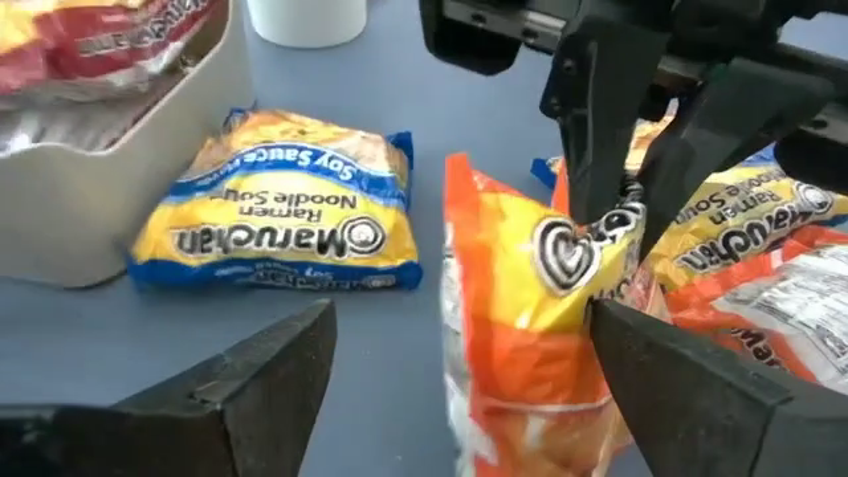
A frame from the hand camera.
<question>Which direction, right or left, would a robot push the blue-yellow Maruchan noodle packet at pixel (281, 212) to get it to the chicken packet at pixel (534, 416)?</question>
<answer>right</answer>
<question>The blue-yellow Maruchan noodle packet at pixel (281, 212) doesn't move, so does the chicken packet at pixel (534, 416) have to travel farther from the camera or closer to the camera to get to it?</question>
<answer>farther</answer>
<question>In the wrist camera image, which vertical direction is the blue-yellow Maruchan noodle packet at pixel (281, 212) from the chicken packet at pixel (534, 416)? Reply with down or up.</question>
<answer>up</answer>
